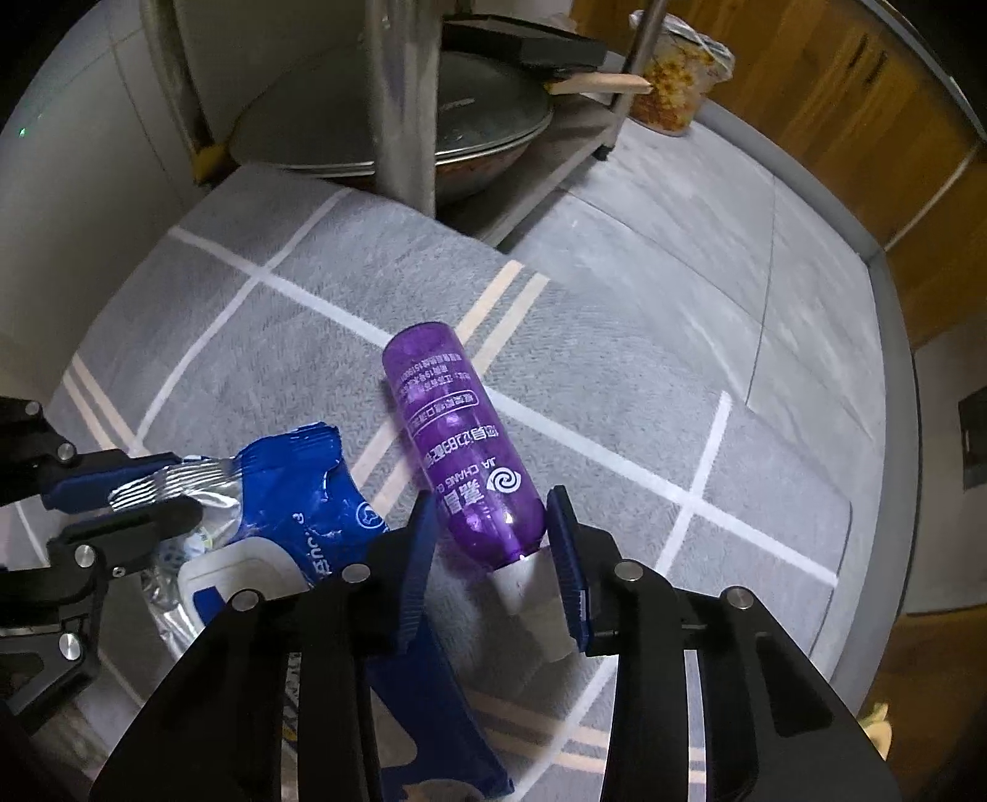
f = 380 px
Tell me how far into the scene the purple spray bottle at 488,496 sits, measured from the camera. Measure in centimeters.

11.2 cm.

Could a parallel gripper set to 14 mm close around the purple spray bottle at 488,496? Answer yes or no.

No.

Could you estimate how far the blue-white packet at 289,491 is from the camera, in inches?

4.1 in.

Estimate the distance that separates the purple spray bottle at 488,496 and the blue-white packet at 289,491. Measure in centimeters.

6.3 cm.

